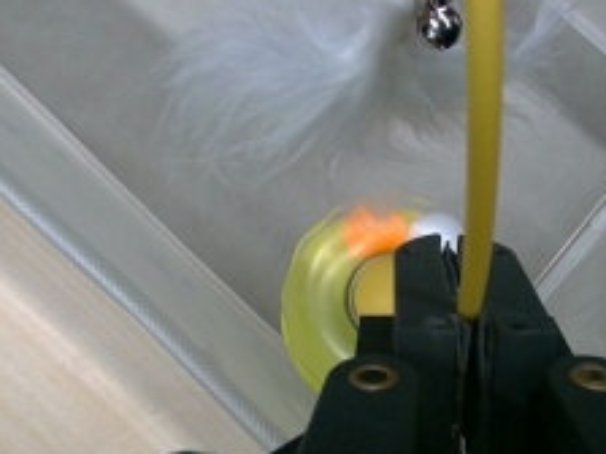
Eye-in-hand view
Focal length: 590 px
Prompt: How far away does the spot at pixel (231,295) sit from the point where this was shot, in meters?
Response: Somewhere near 0.355m.

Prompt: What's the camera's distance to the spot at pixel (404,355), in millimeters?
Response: 82mm from the camera.

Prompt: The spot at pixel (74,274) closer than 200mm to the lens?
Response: no

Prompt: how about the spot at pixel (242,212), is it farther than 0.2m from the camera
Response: yes

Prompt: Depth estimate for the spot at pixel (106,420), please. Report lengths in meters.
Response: 0.358m from the camera.

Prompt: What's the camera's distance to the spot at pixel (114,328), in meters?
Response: Roughly 0.365m.

